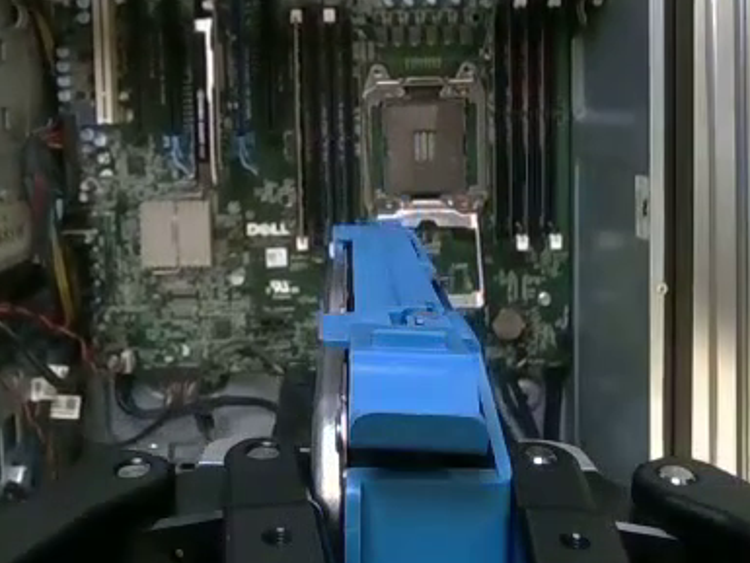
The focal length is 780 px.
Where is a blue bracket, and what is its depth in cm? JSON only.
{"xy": [425, 519], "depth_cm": 10.3}
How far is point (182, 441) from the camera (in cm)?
52.1
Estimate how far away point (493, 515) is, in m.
0.103
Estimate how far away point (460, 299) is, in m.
0.481
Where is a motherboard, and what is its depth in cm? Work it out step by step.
Pixel: (269, 82)
Opposite edges: (69, 131), (568, 122)
Size in the image = √((568 - 69)² + (131 - 122)²) = 499 px
Physical size ≈ 31.9 cm
Distance from the camera = focal length · physical size / size in the image = 780 · 31.9 / 499 = 49.9 cm
